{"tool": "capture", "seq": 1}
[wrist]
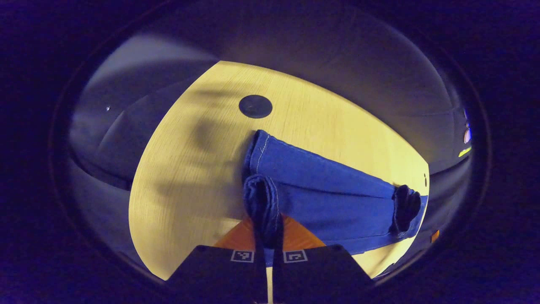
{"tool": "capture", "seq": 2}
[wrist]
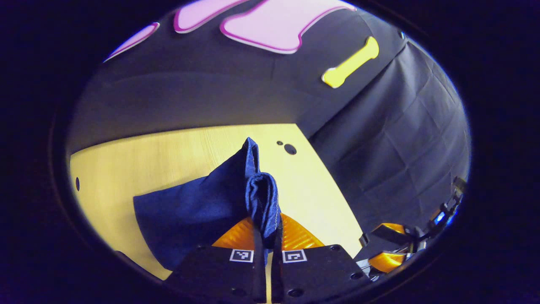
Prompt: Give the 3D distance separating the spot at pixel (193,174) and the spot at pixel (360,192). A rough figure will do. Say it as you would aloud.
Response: Thirty-two inches.

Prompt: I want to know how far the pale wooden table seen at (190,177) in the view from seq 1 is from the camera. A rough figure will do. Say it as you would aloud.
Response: Six inches.

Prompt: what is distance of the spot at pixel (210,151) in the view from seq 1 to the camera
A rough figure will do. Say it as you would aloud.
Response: Seven inches.

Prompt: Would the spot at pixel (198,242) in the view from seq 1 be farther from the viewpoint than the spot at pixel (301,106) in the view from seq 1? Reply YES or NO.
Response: NO.

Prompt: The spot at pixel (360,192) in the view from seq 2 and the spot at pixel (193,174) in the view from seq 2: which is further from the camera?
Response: The spot at pixel (360,192) in the view from seq 2.

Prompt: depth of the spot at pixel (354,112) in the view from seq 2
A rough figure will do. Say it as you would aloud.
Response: Twenty-one inches.

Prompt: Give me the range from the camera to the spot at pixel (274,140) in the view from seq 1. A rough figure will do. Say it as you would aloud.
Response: Seven inches.

